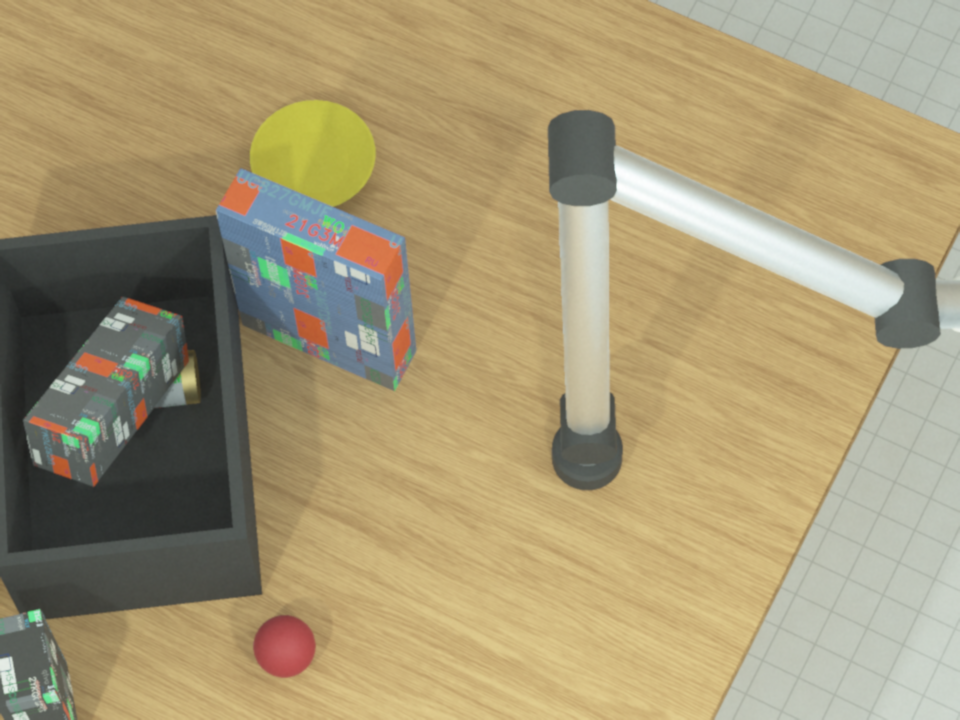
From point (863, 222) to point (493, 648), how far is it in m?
0.666

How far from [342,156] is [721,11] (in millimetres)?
972

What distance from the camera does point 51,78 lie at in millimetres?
3258

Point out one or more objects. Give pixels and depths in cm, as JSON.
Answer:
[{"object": "ball", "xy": [284, 646], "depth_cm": 288.5}, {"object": "box", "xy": [319, 278], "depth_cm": 289.3}]

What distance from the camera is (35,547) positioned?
118.28 inches

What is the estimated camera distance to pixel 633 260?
3139mm

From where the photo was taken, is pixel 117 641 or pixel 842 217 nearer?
pixel 117 641

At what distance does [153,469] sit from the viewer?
9.974ft

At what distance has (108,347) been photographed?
2.947 meters

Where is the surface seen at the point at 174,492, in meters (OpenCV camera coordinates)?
(-0.337, 0.146, 3.028)

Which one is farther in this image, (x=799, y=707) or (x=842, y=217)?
(x=799, y=707)

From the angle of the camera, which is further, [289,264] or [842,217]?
[842,217]

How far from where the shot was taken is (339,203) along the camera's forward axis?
3154 mm

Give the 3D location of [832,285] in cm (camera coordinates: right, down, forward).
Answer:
(32.1, -6.8, 249.6)

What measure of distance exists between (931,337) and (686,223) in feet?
0.893

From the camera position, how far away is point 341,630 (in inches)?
116.51

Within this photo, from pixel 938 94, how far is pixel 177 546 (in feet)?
5.140

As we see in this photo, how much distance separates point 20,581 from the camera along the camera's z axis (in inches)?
112.65
